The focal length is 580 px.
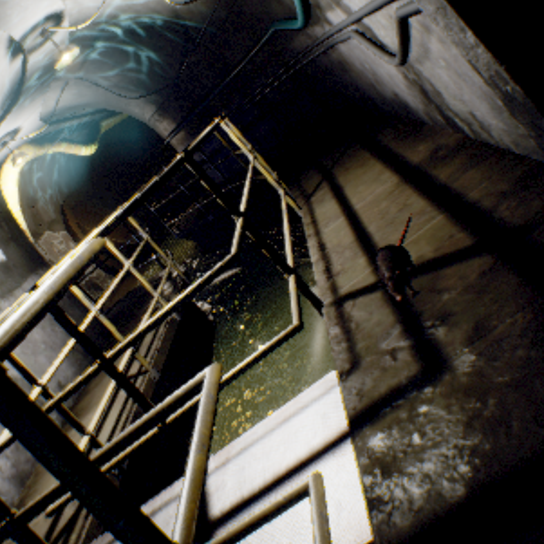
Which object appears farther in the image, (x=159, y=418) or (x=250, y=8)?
(x=250, y=8)

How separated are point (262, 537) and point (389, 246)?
1.49 m

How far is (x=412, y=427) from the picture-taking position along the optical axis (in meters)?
2.17

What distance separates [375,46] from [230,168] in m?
7.87

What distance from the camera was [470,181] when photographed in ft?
11.5

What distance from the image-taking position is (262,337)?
6.92 metres

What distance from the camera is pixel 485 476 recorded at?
180 cm

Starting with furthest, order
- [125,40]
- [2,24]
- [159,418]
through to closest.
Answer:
1. [125,40]
2. [2,24]
3. [159,418]

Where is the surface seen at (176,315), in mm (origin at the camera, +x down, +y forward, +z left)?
(451, 6321, 1077)

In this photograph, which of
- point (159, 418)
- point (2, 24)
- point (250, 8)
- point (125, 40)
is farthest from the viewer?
point (125, 40)

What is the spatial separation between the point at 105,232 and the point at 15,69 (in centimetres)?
665

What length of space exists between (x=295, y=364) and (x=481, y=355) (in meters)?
3.61

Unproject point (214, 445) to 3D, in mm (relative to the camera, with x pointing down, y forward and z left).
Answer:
(1509, 5275, 546)

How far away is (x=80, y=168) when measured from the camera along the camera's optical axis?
18641 mm

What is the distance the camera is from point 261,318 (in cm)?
746

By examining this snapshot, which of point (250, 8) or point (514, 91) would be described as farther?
point (250, 8)

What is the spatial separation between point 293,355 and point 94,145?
39.8 feet

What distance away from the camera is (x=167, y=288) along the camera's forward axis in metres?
7.82

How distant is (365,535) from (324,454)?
1.64 ft

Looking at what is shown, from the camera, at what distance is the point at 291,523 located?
7.36ft

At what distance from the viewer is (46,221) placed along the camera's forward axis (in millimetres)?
15320

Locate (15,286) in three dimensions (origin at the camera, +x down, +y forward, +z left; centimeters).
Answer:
(16, 662, 308)
